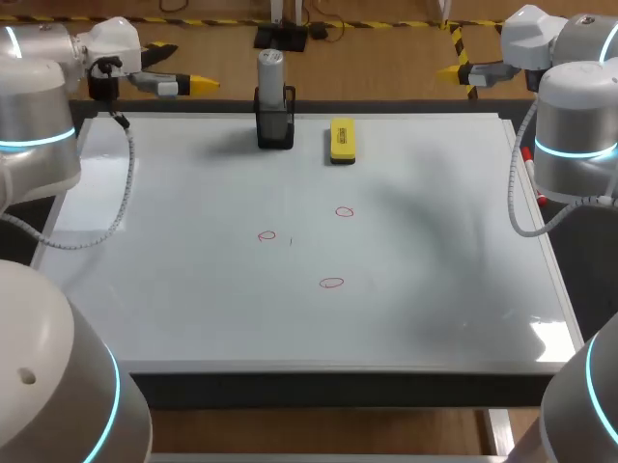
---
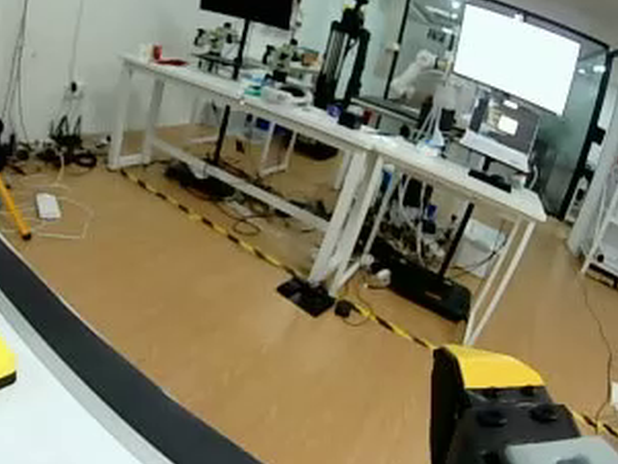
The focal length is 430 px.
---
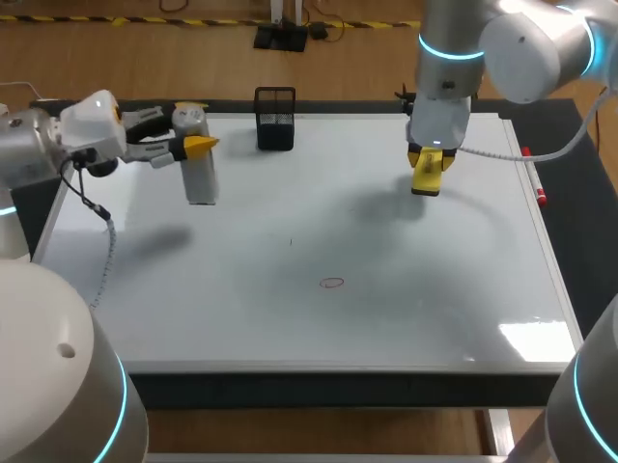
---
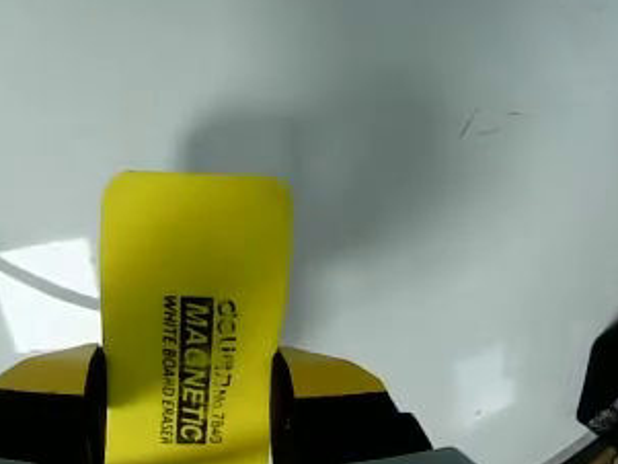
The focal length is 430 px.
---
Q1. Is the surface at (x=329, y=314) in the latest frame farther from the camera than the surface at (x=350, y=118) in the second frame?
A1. no

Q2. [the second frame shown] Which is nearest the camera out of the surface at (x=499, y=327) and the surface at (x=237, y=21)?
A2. the surface at (x=499, y=327)

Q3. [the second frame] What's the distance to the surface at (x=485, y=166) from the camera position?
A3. 6.1 feet

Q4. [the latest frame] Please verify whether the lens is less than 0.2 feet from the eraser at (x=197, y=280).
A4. no

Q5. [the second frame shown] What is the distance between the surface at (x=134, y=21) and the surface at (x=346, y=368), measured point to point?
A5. 9.1 feet

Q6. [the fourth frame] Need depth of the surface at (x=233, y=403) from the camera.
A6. 0.3 feet

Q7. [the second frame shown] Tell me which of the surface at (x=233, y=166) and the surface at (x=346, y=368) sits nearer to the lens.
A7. the surface at (x=346, y=368)

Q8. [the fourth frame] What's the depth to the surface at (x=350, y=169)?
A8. 0.6 feet

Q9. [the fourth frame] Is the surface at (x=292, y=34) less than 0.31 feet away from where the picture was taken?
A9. no

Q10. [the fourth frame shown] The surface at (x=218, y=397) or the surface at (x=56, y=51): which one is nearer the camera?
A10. the surface at (x=218, y=397)

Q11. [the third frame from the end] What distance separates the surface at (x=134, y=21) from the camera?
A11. 9.0 feet

